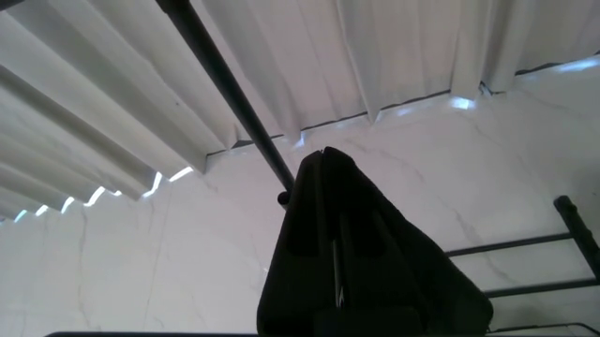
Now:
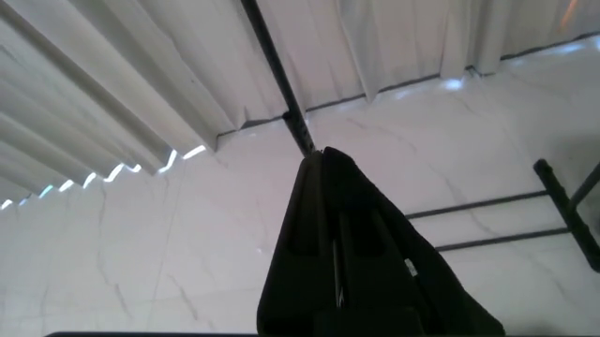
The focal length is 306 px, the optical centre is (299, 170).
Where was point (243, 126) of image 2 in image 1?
[234, 146]
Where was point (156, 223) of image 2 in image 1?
[140, 256]
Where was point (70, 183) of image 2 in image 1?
[46, 208]
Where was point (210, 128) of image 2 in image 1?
[198, 149]
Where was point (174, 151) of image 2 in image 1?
[159, 173]
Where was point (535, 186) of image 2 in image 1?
[557, 228]
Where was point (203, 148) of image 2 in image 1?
[191, 169]
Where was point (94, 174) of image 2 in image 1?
[71, 199]
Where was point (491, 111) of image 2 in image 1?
[505, 136]
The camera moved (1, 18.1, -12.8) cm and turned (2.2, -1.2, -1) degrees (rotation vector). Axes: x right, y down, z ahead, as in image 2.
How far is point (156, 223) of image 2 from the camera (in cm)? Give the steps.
In image 1: (140, 256)
Lens distortion: small
Corrected for the turn = (140, 256) rotated by (-2.2, 1.2, 1) degrees = (145, 265)
Parallax in y = 265 - 223 = 42 px
Pixels from centre = 265 - 170 = 95 px
Depth = (focal length * move down - pixels from centre * move ahead) / parallax = (306 * 18.1 - 95 * (-12.8)) / 42 = (5538.6 - (-1216)) / 42 = 6754.6 / 42 = 160.8 cm
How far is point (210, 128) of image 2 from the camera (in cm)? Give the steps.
In image 1: (198, 149)
Lens distortion: small
Corrected for the turn = (198, 149) rotated by (-2.2, 1.2, 1) degrees = (206, 159)
Parallax in y = 159 - 128 = 31 px
Pixels from centre = 159 - 170 = -11 px
Depth = (focal length * move down - pixels from centre * move ahead) / parallax = (306 * 18.1 - (-11) * (-12.8)) / 31 = (5538.6 - 140.8) / 31 = 5397.8 / 31 = 174.1 cm
